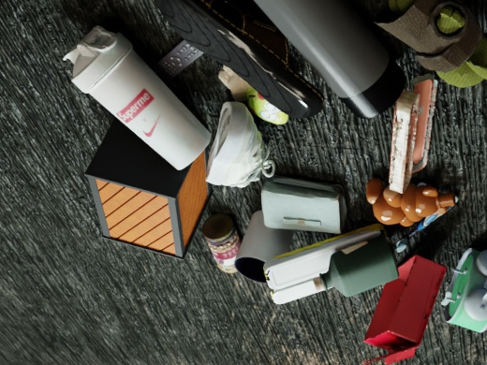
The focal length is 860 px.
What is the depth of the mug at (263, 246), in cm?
144.9
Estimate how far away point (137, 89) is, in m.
1.145
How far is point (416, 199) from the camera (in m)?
1.230
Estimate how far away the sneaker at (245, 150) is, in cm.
123.4
